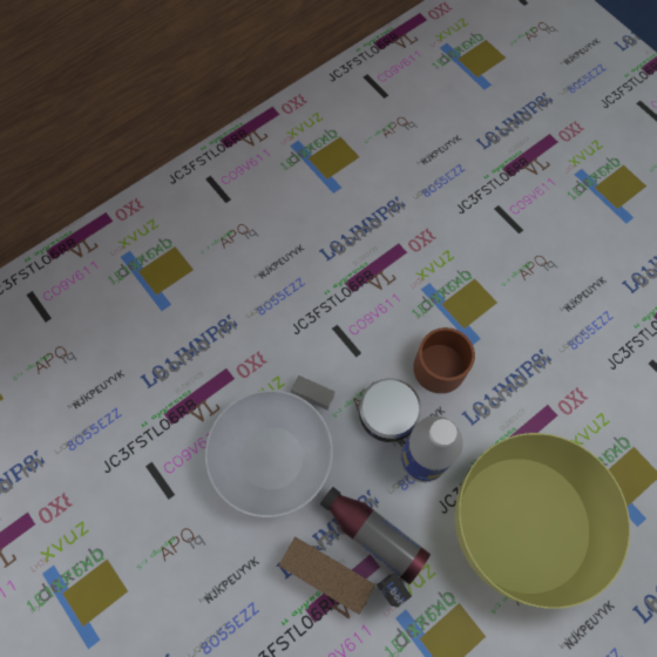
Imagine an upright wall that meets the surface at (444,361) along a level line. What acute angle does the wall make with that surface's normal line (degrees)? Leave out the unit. 0
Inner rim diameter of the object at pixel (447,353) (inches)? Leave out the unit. 2.7
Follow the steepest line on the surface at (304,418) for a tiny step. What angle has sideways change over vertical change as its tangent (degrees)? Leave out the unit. 41
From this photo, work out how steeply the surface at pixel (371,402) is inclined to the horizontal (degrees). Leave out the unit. 0
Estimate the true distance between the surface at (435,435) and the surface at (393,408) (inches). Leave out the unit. 6.3
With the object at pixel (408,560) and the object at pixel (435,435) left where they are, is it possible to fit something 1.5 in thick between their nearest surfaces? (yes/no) Yes.
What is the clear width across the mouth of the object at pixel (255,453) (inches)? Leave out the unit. 6.4
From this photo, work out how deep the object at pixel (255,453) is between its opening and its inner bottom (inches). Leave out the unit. 1.8
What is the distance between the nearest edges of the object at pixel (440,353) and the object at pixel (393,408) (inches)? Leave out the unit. 0.8
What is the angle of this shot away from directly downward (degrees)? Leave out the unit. 21
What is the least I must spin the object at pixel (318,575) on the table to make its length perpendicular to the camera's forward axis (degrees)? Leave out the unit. 30
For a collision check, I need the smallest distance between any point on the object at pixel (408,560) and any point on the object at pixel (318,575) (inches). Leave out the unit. 1.1
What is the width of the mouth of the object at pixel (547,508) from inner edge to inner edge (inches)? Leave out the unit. 8.0
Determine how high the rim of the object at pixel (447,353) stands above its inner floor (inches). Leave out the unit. 2.4
